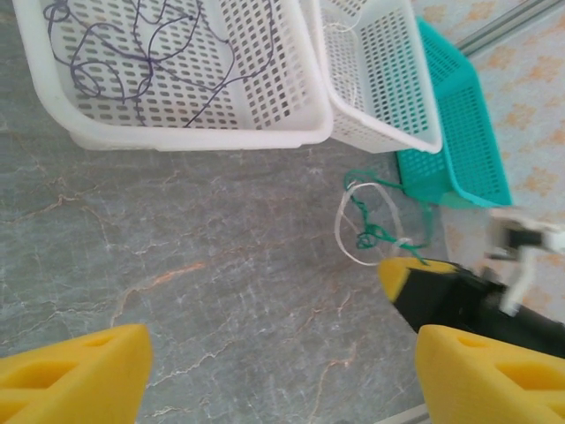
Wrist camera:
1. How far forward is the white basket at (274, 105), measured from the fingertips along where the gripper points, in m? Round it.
0.34
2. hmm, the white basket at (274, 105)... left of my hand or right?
left
